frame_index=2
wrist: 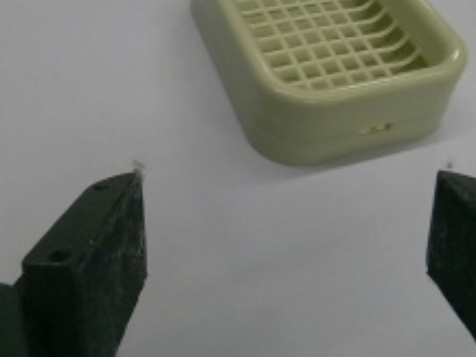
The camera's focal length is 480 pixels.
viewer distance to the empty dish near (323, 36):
20.4 centimetres.
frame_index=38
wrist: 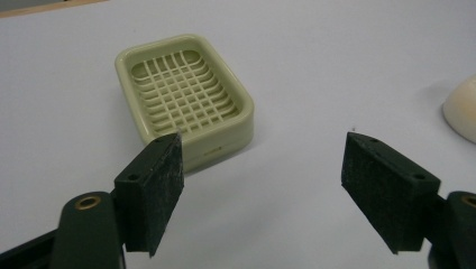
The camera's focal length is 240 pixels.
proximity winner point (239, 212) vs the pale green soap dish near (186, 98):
Point (239, 212).
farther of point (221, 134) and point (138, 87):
Point (138, 87).
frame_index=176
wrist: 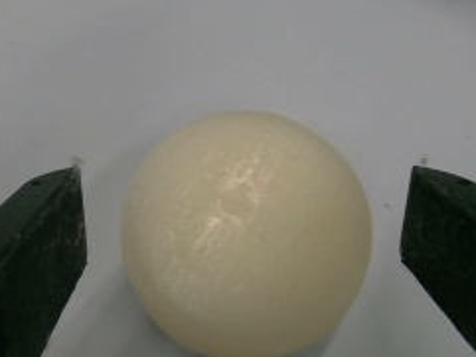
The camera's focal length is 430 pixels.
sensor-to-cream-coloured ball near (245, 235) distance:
10.6 centimetres.
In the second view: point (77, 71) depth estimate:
24.5 centimetres.
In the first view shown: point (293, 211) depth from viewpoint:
17.2 centimetres.
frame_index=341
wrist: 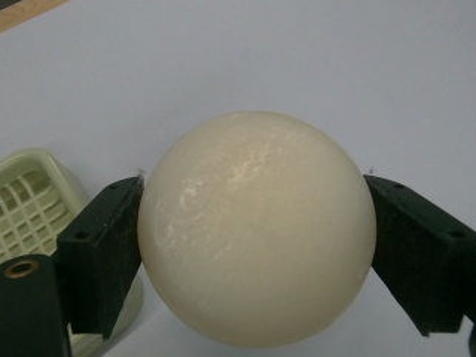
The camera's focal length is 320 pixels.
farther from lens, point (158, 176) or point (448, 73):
Point (448, 73).
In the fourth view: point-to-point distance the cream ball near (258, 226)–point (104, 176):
17.4 centimetres.
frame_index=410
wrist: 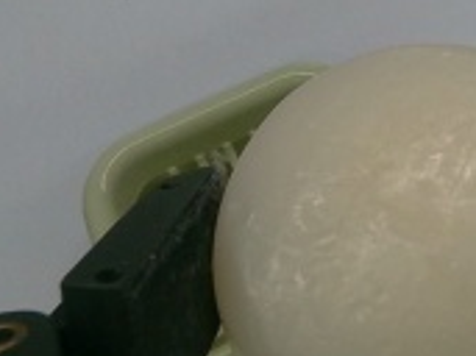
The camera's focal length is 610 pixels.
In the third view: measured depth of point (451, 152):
16.5 centimetres.
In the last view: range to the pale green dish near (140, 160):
18.0 centimetres.
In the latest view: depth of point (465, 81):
7.9 centimetres.
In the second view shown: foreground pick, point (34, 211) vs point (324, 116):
Point (34, 211).
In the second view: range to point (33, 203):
16.4 centimetres.
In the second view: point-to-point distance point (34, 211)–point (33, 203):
0.6 centimetres.
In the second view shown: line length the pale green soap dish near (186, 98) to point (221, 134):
5.4 centimetres.
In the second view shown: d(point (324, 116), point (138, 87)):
16.6 centimetres.
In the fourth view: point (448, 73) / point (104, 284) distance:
28.8 centimetres.
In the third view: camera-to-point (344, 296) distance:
11.1 centimetres.
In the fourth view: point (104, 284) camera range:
6.8 centimetres.
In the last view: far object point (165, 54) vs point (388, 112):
Point (165, 54).
